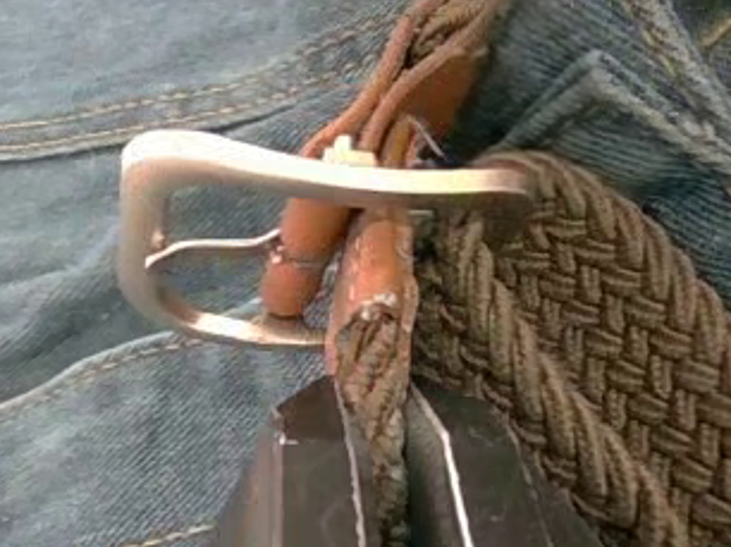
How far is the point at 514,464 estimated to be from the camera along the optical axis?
7.5cm

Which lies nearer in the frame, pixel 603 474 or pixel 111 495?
pixel 603 474

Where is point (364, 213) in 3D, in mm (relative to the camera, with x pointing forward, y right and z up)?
(99, 0, 6)

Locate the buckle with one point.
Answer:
[249,235]

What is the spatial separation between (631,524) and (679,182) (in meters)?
0.04

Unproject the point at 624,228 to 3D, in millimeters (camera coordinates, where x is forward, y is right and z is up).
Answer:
(102, 27, 5)

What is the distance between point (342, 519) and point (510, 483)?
0.01 m

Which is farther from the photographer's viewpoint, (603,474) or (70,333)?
(70,333)

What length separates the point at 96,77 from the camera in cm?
21.8

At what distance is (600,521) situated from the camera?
8.9 cm

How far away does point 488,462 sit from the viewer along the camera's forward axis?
0.07 meters

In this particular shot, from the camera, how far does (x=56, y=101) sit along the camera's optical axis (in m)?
0.22

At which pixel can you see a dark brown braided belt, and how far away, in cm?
(617, 423), 9.7 cm

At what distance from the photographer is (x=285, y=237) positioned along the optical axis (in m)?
0.11

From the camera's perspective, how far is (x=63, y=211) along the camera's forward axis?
0.651 feet

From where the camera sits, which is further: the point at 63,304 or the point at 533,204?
the point at 63,304

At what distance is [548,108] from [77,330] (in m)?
0.10

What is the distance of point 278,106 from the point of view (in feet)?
0.63
